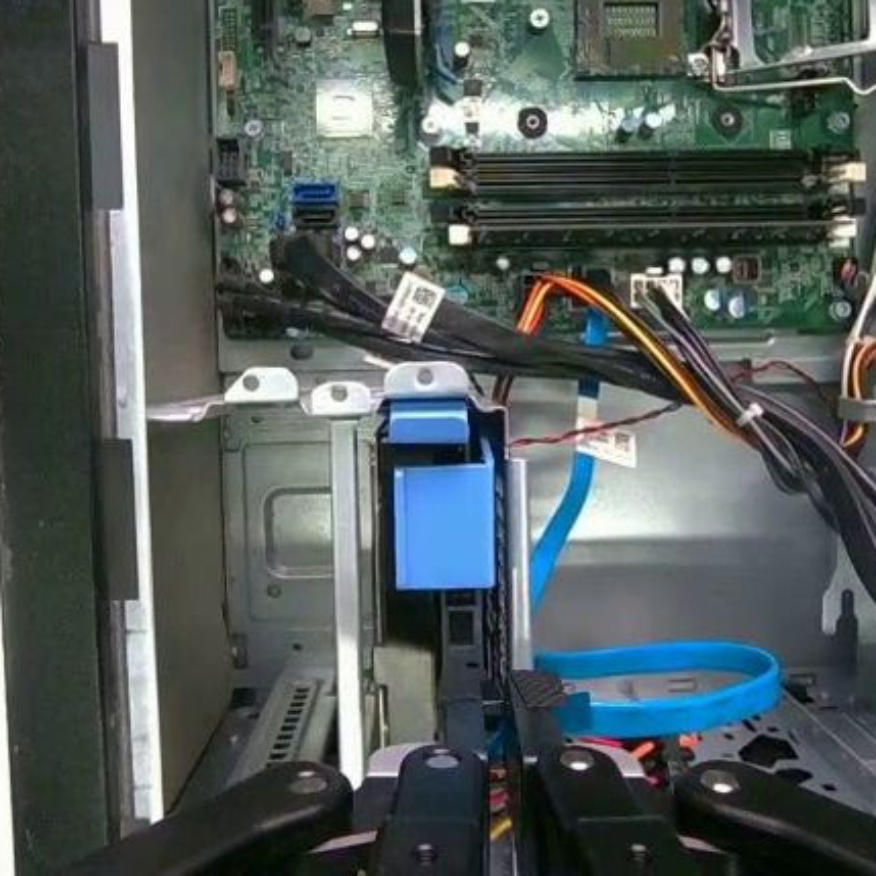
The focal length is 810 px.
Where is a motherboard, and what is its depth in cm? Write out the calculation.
Pixel: (468, 99)
Edge pixels: (215, 114), (854, 114)
Size in the image = 854 - 215 = 639 px
True size ≈ 24.4 cm
Distance from the camera = focal length · true size / size in the image = 810 · 24.4 / 639 = 30.9 cm
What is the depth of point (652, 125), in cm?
30.4
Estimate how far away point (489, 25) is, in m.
0.31
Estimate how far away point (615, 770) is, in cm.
11.1
